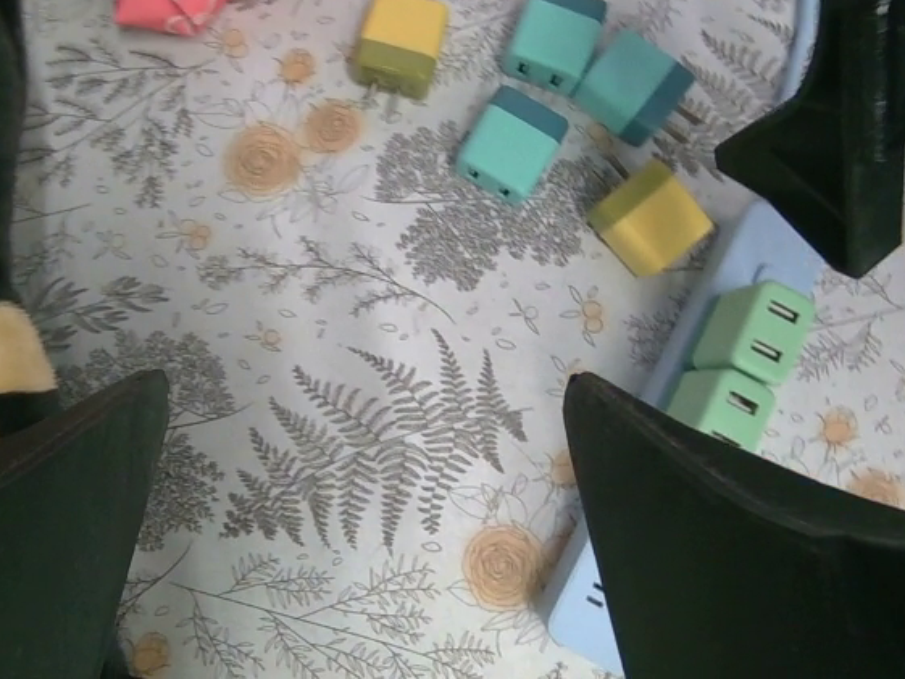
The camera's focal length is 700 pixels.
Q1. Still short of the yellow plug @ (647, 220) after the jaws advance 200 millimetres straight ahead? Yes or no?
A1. No

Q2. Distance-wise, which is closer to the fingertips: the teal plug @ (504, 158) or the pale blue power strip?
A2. The teal plug

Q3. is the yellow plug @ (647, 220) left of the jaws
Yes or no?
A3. No

